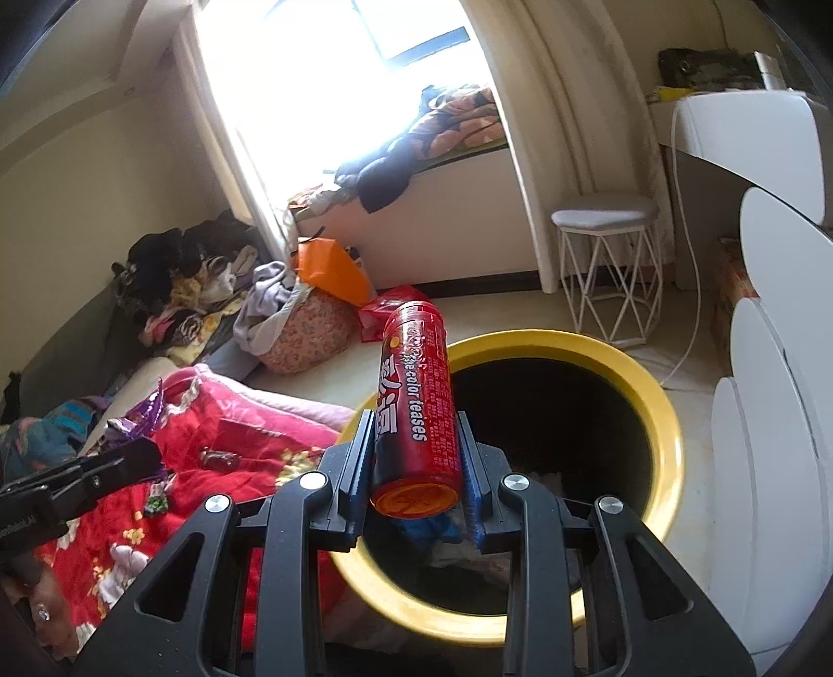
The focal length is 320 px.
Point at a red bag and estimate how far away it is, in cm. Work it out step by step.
Location: (380, 309)
Opposite edges: (360, 332), (414, 288)
Size in the image = sqrt((414 - 360)^2 + (332 - 288)^2) = 70 px
True size: about 34.5 cm
Depth = focal length * true size / size in the image = 320 * 34.5 / 70 = 157.7 cm
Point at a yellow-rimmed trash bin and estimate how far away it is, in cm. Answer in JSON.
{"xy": [565, 403], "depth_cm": 28.2}
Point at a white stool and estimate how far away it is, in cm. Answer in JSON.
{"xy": [600, 217], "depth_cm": 70.1}
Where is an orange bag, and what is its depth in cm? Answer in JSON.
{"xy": [325, 266], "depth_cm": 145.7}
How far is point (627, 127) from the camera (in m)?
0.691
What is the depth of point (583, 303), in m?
0.873
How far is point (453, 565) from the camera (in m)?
0.264
